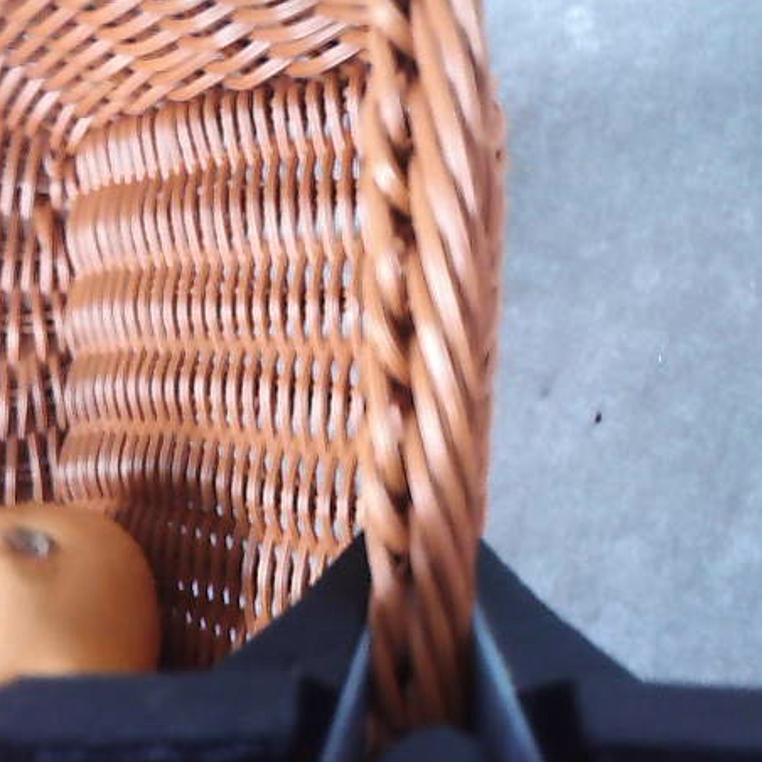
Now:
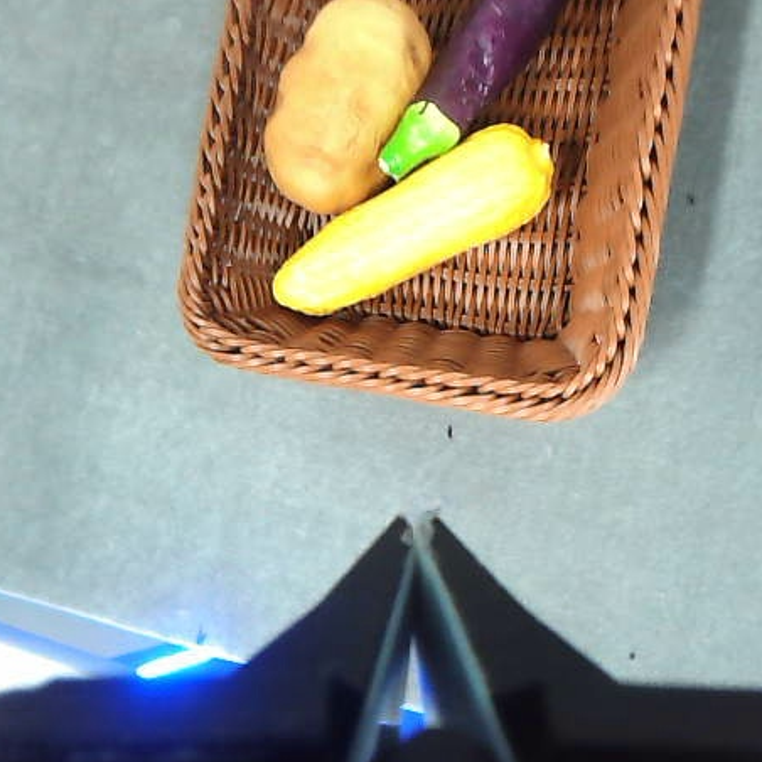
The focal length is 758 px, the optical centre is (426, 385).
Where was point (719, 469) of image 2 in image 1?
out of view
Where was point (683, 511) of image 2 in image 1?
out of view
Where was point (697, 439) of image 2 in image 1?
out of view
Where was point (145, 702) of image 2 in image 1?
on the gripper
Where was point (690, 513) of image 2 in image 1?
out of view
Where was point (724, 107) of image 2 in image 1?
out of view
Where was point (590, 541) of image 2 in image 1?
out of view
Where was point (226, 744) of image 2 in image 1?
on the gripper
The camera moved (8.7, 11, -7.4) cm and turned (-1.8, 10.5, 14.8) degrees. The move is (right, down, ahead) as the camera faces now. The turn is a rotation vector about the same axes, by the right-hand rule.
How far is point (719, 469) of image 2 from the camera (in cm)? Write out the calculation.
Same point in image 1: out of view, so can't triangulate
Depth by eye: about 32.7 cm
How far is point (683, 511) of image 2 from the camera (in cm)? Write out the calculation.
Same point in image 1: out of view, so can't triangulate
Depth by eye: about 33.0 cm
